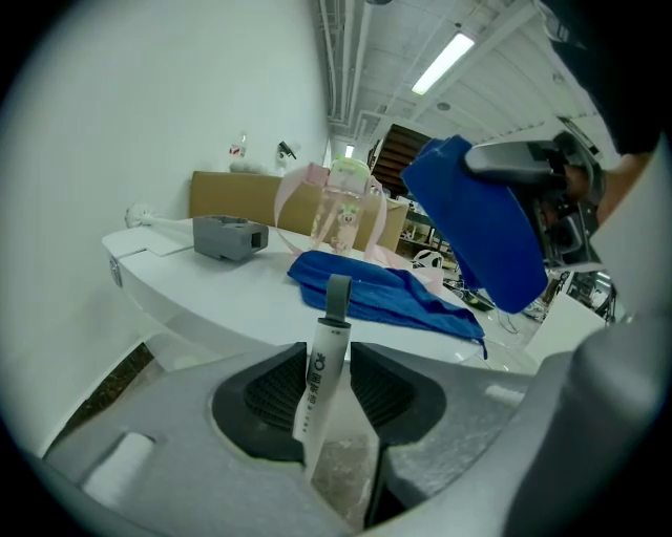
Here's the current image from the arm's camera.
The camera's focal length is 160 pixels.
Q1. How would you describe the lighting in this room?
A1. Bright indoor lighting

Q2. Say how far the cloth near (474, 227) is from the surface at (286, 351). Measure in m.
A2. Roughly 0.163m

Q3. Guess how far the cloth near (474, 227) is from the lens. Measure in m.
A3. Roughly 0.100m

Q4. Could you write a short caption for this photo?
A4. A gripper holds a slim white item in front of a white table with household objects on it.

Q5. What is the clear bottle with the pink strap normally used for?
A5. It is normally used for carrying and drinking water or other beverages.

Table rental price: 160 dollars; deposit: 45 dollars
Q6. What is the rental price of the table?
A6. The table's rental price is 160 dollars.

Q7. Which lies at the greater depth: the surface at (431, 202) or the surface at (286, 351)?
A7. The surface at (431, 202)

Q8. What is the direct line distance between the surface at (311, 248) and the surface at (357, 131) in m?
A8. Roughly 4.338m

